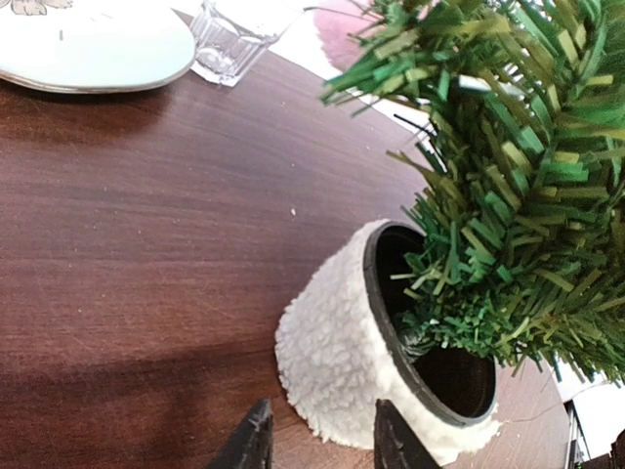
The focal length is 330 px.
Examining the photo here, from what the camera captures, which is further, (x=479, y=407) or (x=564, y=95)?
(x=479, y=407)

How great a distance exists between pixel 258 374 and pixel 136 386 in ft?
0.18

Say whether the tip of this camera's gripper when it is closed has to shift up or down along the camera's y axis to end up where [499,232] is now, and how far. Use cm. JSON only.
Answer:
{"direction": "up", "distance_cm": 5.6}

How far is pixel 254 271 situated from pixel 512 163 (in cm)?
13.3

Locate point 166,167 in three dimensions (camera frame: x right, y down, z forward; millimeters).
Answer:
(-84, -42, 163)

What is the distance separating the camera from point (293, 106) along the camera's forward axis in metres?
0.33

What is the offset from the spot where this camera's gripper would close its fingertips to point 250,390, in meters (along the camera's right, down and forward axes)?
(-0.031, 0.009, 0.034)

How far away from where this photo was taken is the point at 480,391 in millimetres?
126

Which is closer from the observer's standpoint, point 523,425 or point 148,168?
point 148,168

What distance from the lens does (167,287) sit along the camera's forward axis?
128mm

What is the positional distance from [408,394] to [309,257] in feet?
0.40

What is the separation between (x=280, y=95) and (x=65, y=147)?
0.24 metres

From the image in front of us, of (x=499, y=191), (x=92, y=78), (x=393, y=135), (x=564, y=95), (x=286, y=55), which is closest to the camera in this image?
(x=564, y=95)

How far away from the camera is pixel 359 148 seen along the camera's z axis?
0.38 m

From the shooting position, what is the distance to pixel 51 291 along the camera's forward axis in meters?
0.09

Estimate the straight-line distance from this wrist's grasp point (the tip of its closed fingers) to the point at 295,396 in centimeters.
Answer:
4.2

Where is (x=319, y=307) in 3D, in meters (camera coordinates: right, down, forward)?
(0.000, 0.023, 0.117)

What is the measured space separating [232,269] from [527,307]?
0.13 metres

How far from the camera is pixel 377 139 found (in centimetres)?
46.1

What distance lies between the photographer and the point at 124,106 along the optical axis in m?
0.16

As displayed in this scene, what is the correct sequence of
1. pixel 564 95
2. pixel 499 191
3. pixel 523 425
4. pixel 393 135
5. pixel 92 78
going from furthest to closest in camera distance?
pixel 393 135
pixel 523 425
pixel 92 78
pixel 499 191
pixel 564 95

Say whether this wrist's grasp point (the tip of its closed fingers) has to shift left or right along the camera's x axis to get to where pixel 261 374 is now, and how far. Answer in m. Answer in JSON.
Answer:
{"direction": "left", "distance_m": 0.027}

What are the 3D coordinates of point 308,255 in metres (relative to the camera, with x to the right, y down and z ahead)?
(-0.008, 0.007, 0.204)

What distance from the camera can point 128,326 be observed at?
0.11 metres

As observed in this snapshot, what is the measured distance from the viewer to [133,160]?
0.15 m

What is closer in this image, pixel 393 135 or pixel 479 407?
pixel 479 407

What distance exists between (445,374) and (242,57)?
26.6cm
